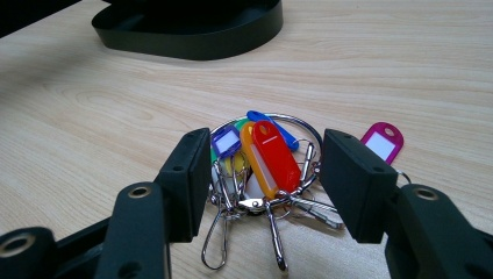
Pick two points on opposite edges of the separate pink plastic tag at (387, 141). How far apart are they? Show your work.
Actual size: about 2.0 cm
Opposite edges: (371, 128), (398, 150)
Size in the image = sqrt((398 - 371)^2 + (150 - 128)^2) = 35 px
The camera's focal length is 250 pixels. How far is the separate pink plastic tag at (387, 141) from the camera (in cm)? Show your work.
Distance from the camera = focal length * actual size / size in the image = 250 * 2.0 / 35 = 14.3 cm
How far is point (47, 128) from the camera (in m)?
0.244
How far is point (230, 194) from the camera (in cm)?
14.4
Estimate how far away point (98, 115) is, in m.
0.243
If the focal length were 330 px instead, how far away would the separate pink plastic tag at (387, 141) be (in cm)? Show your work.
Distance from the camera = focal length * actual size / size in the image = 330 * 2.0 / 35 = 18.9 cm
